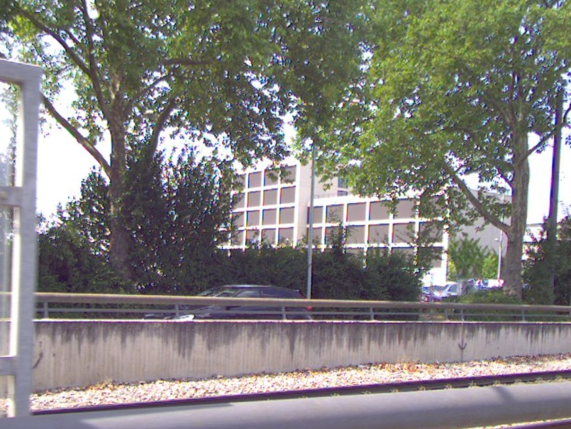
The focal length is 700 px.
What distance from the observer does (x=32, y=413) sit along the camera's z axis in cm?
803

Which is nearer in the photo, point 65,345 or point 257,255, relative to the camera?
point 65,345

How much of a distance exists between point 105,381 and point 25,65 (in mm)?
9178

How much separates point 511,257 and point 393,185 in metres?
7.29

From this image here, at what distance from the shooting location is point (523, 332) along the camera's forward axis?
1820 cm

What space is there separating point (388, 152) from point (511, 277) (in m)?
9.74

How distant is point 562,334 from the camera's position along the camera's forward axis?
19.3m

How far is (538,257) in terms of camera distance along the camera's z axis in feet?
123

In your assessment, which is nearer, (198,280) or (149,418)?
(149,418)

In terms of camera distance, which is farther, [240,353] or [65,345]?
[240,353]

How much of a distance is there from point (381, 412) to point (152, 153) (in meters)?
15.9

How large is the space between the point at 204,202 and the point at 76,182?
4913mm

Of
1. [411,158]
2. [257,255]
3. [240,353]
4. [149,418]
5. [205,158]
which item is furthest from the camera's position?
[411,158]

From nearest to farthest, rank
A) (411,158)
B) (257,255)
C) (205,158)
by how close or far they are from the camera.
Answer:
(205,158) < (257,255) < (411,158)

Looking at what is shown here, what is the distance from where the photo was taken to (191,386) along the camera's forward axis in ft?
34.4

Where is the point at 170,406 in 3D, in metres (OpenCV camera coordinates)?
(-1.55, 2.49, 9.14)

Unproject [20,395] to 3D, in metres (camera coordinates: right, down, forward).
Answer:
(-3.72, 2.43, 9.23)

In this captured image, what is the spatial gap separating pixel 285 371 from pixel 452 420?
390cm

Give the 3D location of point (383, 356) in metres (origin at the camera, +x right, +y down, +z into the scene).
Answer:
(1.96, 2.83, 14.57)

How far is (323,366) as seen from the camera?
13.1 meters

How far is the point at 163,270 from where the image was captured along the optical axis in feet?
76.0

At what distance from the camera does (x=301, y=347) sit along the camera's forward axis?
1344cm

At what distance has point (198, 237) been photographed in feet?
80.9
